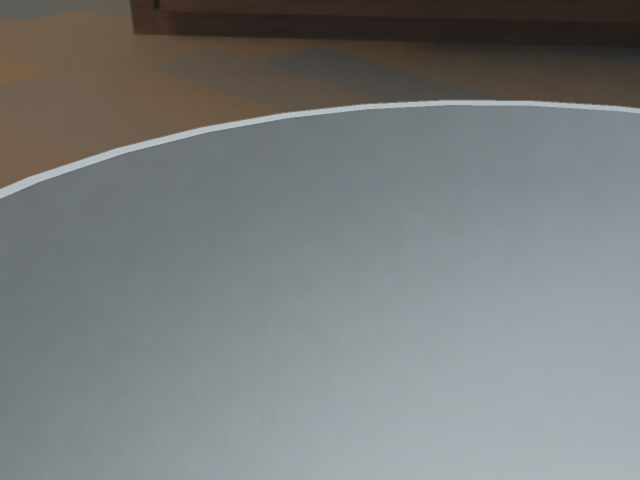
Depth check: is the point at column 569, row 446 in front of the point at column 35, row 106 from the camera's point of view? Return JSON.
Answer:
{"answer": true}
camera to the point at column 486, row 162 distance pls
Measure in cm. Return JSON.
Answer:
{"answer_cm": 16.6}
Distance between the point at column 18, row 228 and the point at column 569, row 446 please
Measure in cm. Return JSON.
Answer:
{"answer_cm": 11.3}
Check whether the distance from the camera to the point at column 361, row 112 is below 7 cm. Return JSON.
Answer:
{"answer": false}
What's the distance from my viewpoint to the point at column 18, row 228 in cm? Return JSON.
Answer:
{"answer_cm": 12.8}
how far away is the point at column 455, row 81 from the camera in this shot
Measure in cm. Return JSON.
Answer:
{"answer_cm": 43.7}
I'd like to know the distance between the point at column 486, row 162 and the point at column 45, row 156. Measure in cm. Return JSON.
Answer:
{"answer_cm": 23.7}
